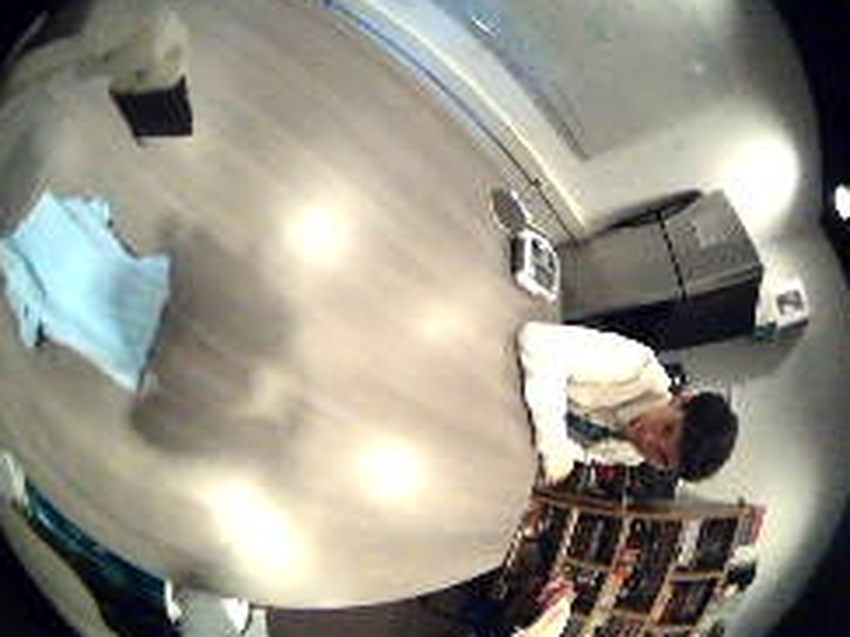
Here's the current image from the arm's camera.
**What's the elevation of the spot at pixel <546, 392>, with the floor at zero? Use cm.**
6.1 centimeters

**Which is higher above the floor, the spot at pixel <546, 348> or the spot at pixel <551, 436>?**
the spot at pixel <546, 348>

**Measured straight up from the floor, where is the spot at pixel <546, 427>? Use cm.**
4.8 centimeters

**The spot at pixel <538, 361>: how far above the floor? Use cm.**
5.5 centimeters

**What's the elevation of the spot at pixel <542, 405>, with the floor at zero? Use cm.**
4.9 centimeters

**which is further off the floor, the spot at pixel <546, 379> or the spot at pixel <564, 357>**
the spot at pixel <564, 357>

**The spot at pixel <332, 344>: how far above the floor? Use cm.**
0.0 centimeters

